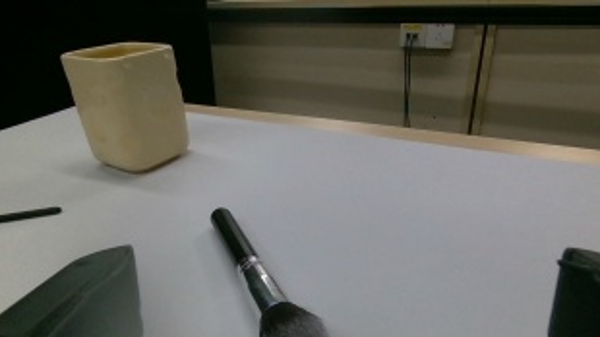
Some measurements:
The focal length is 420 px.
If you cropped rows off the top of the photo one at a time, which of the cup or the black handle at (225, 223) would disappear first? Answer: the cup
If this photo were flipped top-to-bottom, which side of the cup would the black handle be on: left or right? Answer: right
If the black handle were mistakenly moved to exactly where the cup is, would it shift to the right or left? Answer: left
